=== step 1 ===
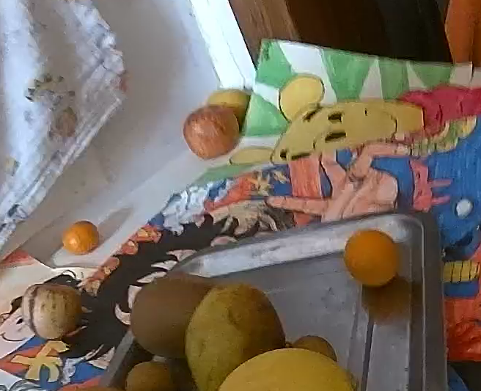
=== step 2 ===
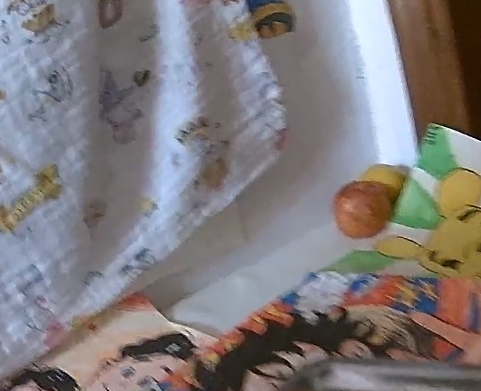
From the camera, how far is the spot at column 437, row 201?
593 millimeters.
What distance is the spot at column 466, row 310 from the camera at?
377 millimeters.
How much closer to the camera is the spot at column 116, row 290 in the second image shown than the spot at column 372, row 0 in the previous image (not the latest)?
284 millimeters.
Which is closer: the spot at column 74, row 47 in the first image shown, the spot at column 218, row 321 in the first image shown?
The spot at column 218, row 321 in the first image shown.
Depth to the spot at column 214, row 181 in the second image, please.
549 millimeters.
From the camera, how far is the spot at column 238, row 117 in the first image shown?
671 millimeters.
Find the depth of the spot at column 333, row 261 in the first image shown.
361 millimeters.
